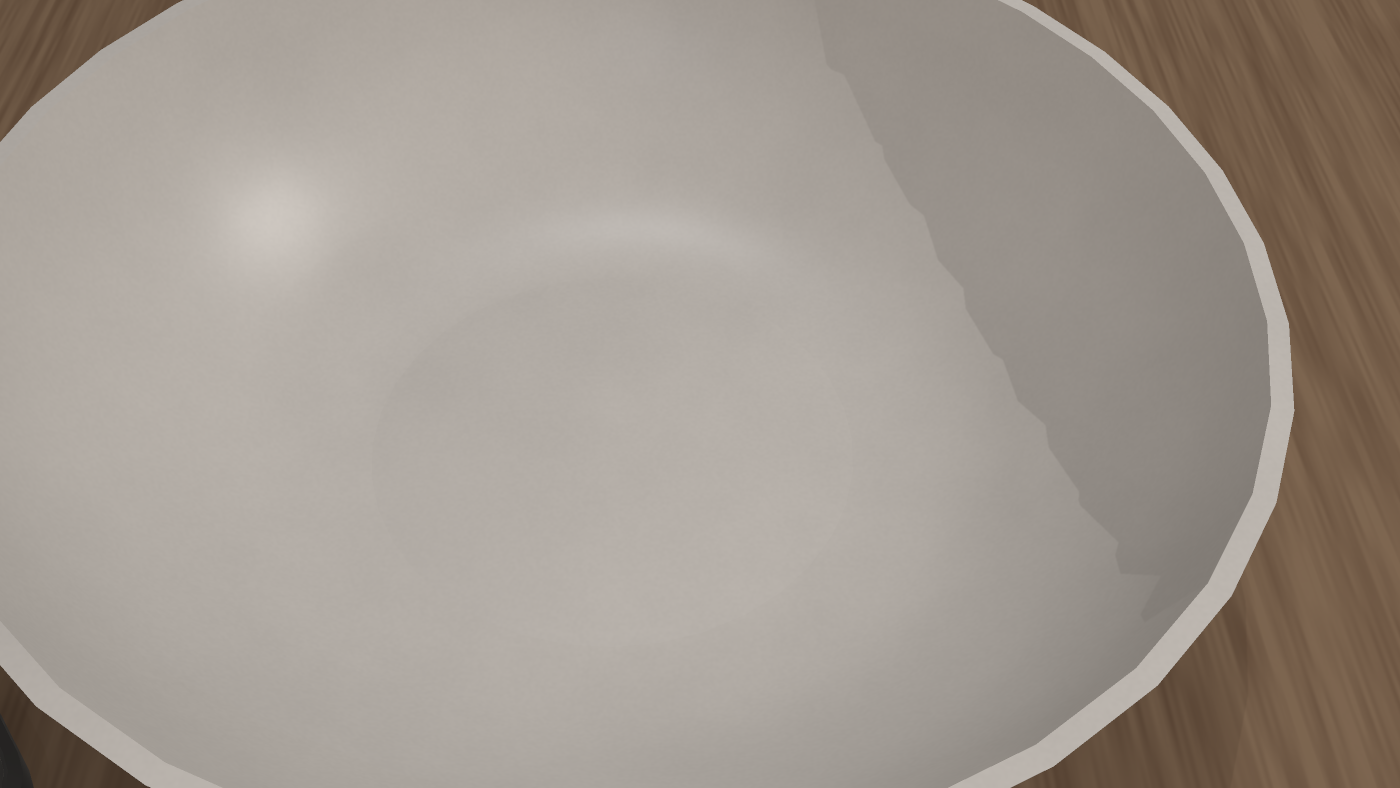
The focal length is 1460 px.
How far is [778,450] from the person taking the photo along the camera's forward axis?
24.4 centimetres

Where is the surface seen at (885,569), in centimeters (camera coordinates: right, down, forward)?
(2.9, 2.7, 22.7)

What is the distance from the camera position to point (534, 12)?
0.279m

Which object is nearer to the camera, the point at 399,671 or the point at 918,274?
the point at 399,671

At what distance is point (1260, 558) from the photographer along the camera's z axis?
0.777 ft

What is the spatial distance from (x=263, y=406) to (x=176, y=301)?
0.023m

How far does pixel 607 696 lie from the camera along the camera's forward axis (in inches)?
8.30

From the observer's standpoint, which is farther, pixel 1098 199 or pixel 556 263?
pixel 556 263

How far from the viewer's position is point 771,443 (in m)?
0.245

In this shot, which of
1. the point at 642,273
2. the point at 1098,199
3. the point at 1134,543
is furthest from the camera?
the point at 642,273

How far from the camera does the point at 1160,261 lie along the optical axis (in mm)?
231

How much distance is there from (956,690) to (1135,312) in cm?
7.2

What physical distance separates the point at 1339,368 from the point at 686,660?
0.446ft

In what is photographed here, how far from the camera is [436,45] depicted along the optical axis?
0.903ft

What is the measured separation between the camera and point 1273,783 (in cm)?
21.0

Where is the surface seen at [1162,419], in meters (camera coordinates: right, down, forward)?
(0.069, 0.004, 0.217)

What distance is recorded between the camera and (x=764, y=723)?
0.204 metres

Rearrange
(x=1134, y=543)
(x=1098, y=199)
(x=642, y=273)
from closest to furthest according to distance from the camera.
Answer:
(x=1134, y=543) → (x=1098, y=199) → (x=642, y=273)

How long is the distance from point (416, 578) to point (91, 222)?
7.8 centimetres

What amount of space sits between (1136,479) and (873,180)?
8.5cm

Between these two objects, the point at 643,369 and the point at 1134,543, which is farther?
the point at 643,369

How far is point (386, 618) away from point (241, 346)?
58 millimetres

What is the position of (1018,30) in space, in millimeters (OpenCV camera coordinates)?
(56, -64, 256)
